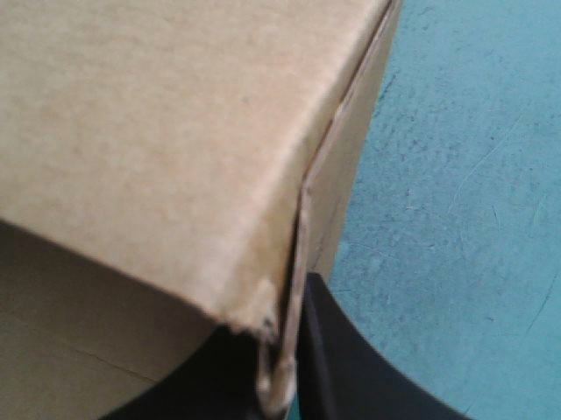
Report the depth value at pixel (218, 401). [mm] -> 63mm.
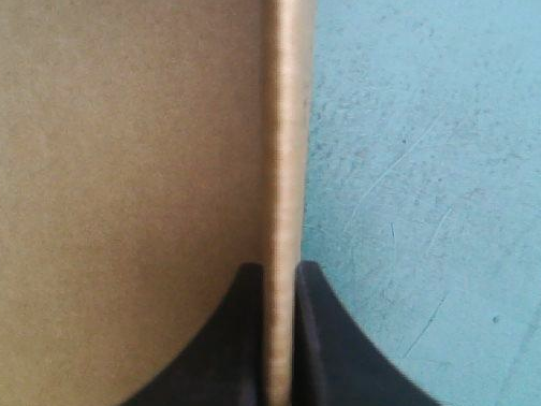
Report the depth value at pixel (538, 49). [mm] -> 325mm.
